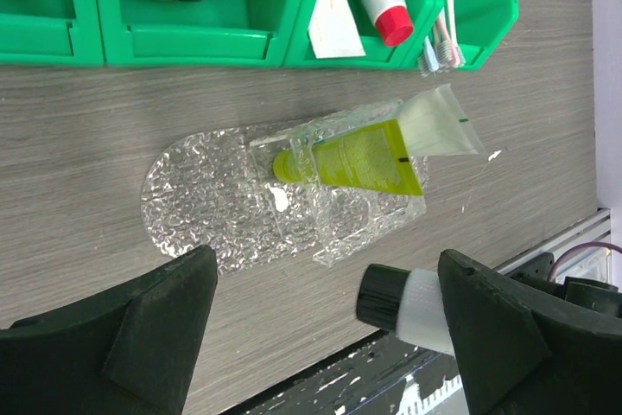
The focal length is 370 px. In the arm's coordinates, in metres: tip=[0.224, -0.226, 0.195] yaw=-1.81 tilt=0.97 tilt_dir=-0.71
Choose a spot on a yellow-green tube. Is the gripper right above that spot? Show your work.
Yellow-green tube: pixel (361, 160)
Spot straight below the gripper: (207, 224)
Error right in the image ≈ 0.059 m
Error up in the image ≈ 0.044 m
Image right, in the arm's axes = (cos(yaw), sin(yaw)) = (cos(-1.81), sin(-1.81)) = (-0.237, -0.972)
Image up, in the arm's axes = (-sin(yaw), cos(yaw)) = (0.972, -0.237)
Move = error right * image right + error up * image up = 0.059 * (-0.237, -0.972) + 0.044 * (0.972, -0.237) = (0.029, -0.068) m
Goal = tip + move = (0.224, -0.226) + (0.029, -0.068) = (0.253, -0.294) m
Distance to move = sqrt(0.029^2 + (-0.068)^2) = 0.074 m
Lined up (within 0.02 m)? 0.074 >= 0.02, so no
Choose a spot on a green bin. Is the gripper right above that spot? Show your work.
Green bin: pixel (161, 32)
Spot straight below the gripper: (207, 224)
Error right in the image ≈ -0.040 m
Error up in the image ≈ 0.125 m
Image right, in the arm's axes = (cos(yaw), sin(yaw)) = (cos(-1.81), sin(-1.81)) = (-0.237, -0.972)
Image up, in the arm's axes = (-sin(yaw), cos(yaw)) = (0.972, -0.237)
Move = error right * image right + error up * image up = -0.040 * (-0.237, -0.972) + 0.125 * (0.972, -0.237) = (0.131, 0.009) m
Goal = tip + move = (0.224, -0.226) + (0.131, 0.009) = (0.355, -0.217) m
Distance to move = sqrt(0.131^2 + 0.009^2) = 0.131 m
Lined up (within 0.02 m)? 0.131 >= 0.02, so no
